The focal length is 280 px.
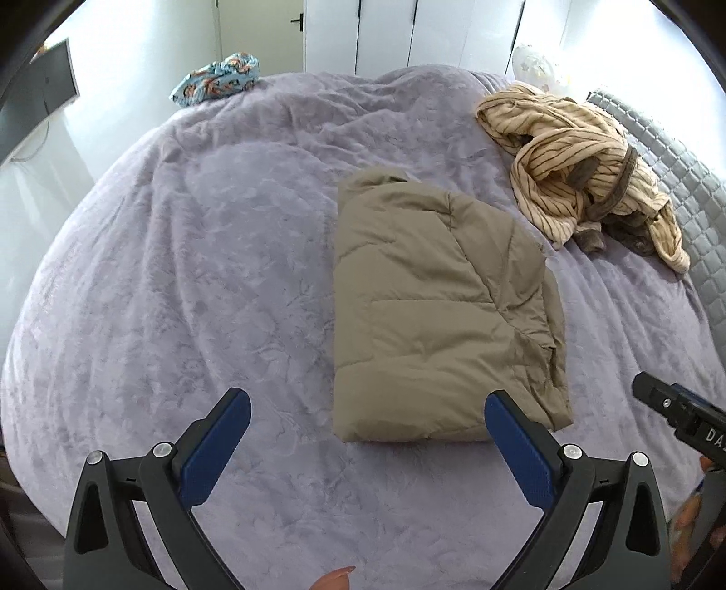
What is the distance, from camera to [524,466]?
0.233 feet

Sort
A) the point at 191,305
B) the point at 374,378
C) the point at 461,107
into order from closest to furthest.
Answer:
the point at 374,378, the point at 191,305, the point at 461,107

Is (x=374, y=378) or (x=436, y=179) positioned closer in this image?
(x=374, y=378)

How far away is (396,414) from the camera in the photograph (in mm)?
242

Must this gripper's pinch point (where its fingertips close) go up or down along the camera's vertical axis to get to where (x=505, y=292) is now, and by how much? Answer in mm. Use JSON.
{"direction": "up", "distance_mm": 51}

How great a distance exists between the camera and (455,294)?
0.955 feet

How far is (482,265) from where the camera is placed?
302 millimetres

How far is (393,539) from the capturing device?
0.796 ft

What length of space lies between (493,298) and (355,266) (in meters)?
0.162

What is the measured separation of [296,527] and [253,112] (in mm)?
938

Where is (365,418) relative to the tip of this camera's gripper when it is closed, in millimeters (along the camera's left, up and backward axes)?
(-2, -68, -114)

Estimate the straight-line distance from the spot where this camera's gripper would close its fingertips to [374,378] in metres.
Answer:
0.128

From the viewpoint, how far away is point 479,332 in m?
0.274

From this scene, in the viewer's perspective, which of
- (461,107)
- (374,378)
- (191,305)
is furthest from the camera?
(461,107)

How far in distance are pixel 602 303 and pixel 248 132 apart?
98.0 cm

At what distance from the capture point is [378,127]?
596 mm

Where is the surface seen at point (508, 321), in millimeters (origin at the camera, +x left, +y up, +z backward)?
(-165, -16, -289)

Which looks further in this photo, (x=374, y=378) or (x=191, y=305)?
(x=191, y=305)

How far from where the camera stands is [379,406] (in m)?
0.245

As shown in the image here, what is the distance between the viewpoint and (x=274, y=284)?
410 millimetres

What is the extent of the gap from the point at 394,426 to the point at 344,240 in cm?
22.6

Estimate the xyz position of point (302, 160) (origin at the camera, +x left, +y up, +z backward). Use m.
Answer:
(0.138, 0.331, -0.563)

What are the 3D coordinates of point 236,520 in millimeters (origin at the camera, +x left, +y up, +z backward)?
(152, -255, -236)

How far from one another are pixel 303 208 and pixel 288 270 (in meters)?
0.141

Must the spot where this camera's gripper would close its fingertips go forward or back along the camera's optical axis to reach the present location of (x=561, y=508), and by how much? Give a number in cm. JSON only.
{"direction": "back", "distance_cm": 8.7}

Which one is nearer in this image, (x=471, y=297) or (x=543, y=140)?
(x=471, y=297)

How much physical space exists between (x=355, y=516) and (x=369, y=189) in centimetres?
42.7
